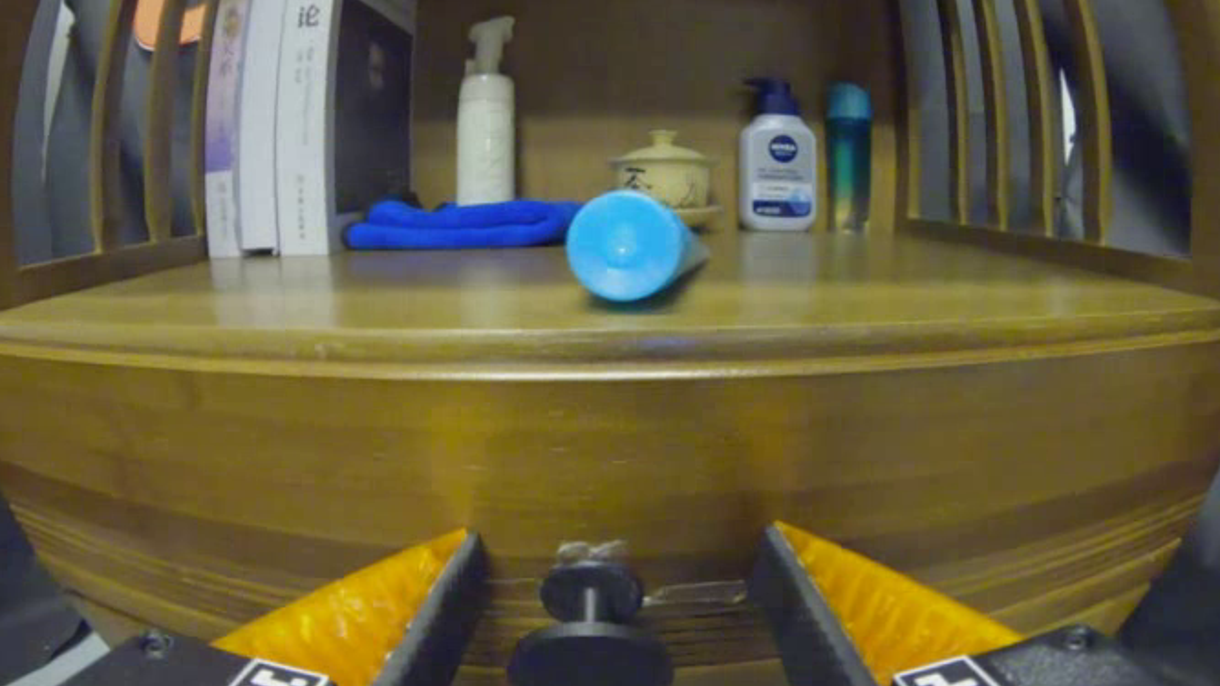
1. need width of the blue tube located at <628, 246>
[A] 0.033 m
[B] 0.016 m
[A]
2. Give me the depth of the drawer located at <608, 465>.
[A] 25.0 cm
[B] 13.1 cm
[B]
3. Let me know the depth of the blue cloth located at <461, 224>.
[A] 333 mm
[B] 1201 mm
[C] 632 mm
[A]
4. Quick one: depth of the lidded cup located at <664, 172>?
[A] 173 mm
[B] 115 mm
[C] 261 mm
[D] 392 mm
[D]
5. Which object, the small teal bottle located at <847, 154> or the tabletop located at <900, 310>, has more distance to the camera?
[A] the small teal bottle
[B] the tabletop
[A]
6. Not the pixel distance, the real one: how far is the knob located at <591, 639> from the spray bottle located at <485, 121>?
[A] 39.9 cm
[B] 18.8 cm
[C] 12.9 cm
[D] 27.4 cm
[A]
